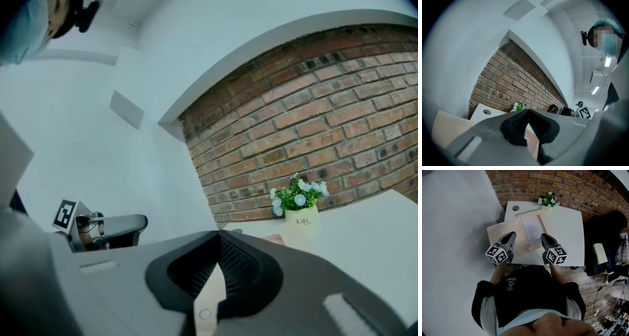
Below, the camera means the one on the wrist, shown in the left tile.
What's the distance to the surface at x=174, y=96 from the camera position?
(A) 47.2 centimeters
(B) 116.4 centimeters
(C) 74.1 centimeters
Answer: A
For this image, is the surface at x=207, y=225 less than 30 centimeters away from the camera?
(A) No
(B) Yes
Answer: A
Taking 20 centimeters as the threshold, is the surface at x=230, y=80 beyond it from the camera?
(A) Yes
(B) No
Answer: A
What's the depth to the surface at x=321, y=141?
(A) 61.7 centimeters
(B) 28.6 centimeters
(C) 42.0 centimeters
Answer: B
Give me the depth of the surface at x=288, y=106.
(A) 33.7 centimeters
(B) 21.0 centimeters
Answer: A
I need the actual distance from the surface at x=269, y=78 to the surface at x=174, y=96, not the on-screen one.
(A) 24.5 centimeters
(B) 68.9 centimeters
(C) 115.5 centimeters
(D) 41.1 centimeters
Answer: D
